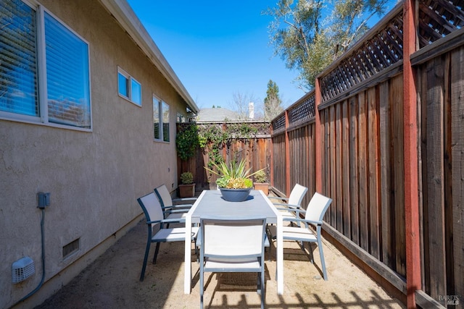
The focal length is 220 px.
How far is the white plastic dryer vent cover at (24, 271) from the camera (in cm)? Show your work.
Endpoints: (23, 257), (23, 281)
Real span ~ 20.0 cm
Apparent span = 281 - 257 = 24 px
Distance from the camera = focal length * real span / apparent span = 220 * 20.0 / 24 = 183.3 cm
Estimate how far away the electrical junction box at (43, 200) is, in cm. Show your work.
Endpoints: (43, 192), (43, 208)
Real span ~ 16.0 cm
Apparent span = 208 - 192 = 16 px
Distance from the camera = focal length * real span / apparent span = 220 * 16.0 / 16 = 220.0 cm
